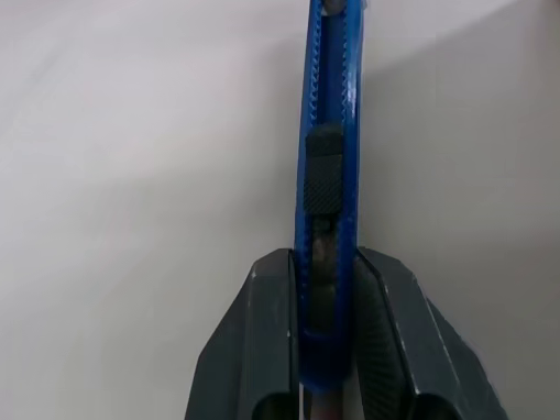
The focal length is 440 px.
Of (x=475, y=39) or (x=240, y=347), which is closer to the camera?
(x=240, y=347)

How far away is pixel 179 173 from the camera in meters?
0.128

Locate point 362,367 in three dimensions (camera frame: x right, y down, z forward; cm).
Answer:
(1.5, 2.9, 7.8)

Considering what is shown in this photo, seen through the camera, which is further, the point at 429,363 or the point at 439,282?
the point at 439,282

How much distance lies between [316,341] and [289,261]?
0.017m

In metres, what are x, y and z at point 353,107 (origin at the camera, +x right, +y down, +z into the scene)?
(0.017, -0.024, 0.103)

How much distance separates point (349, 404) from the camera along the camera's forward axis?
0.279 feet

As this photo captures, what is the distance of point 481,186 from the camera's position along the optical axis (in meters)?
0.100

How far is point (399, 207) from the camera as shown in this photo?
0.323 ft

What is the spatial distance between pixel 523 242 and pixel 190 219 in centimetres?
8.1

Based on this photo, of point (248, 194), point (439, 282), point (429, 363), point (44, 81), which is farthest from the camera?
point (44, 81)

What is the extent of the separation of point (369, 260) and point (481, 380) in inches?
1.30

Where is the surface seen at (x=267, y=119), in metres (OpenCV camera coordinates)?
(-0.004, -0.026, 0.127)

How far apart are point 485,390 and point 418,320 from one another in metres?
0.014

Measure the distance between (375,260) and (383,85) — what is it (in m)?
0.057

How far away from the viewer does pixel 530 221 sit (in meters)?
0.094

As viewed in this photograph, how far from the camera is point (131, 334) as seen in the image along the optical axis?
4.11 inches

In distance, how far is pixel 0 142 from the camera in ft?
0.524

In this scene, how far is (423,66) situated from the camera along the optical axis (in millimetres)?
122

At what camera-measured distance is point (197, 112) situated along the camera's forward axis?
139 mm

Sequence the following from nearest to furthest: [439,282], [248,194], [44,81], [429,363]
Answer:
[429,363] < [439,282] < [248,194] < [44,81]

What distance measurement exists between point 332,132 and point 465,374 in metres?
0.059
